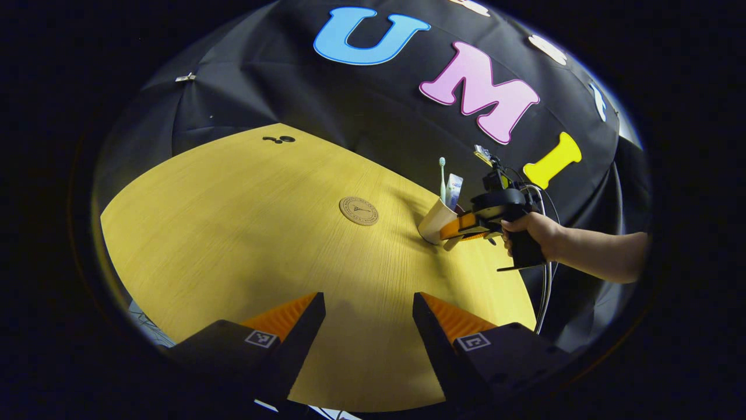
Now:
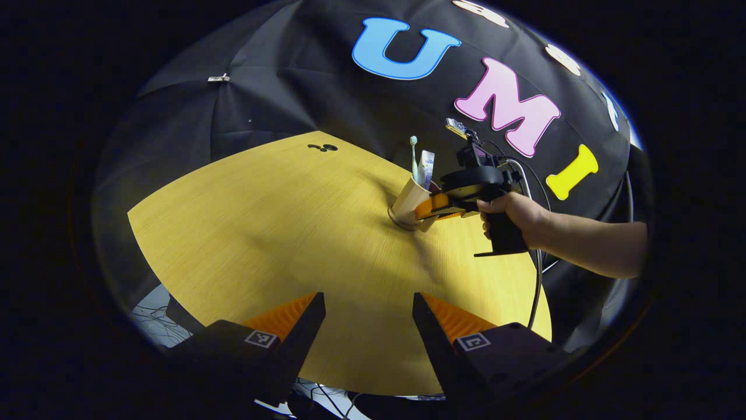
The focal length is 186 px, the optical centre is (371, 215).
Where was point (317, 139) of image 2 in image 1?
[278, 131]
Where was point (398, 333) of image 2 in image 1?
[340, 346]
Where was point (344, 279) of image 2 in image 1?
[276, 282]
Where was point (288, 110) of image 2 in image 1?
[250, 104]
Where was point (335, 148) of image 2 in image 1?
[294, 139]
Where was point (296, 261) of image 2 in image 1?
[227, 260]
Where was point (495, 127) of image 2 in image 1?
[465, 111]
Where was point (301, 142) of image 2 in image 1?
[258, 135]
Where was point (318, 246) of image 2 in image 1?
[252, 244]
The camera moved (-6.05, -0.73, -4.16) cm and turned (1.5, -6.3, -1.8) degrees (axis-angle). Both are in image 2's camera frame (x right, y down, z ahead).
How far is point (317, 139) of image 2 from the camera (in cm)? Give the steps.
Match in image 1: (278, 131)
Lens distortion: too large to triangulate
Depth by eye ≈ 60.1 cm
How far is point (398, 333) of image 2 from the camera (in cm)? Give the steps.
Match in image 1: (340, 346)
Lens distortion: too large to triangulate
Depth by eye ≈ 20.6 cm
